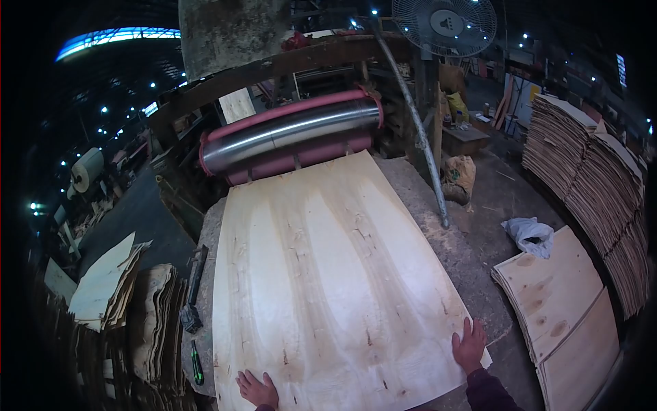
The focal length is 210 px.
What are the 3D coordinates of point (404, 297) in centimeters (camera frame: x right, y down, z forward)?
(19.9, 28.3, 60.8)

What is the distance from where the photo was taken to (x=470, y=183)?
1775 mm

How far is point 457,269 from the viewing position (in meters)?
0.657

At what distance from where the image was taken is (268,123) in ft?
3.673

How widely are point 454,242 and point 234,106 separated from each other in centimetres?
500.0

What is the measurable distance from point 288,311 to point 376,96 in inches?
47.58

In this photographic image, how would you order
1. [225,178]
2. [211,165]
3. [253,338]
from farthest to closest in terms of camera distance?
[225,178] > [211,165] > [253,338]

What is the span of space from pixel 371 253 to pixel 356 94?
101.1 cm

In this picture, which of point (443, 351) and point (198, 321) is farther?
point (198, 321)

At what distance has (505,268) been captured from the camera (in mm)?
1210

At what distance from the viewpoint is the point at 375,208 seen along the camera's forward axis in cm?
91.4

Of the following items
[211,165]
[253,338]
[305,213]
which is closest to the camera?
[253,338]

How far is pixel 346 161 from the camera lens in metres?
1.202

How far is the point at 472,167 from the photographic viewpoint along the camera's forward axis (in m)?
1.645

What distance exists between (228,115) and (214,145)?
148.56 inches

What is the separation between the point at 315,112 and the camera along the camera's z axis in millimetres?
1117

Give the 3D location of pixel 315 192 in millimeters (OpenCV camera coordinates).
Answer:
(-132, -83, 1060)

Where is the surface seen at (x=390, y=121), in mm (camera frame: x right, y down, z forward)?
(337, -608, 1350)

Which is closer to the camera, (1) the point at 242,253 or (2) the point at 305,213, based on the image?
(1) the point at 242,253

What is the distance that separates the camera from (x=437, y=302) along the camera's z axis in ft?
1.879

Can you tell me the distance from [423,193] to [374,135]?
29.67 inches

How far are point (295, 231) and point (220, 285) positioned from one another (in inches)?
15.86

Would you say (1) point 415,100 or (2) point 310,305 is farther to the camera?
(1) point 415,100
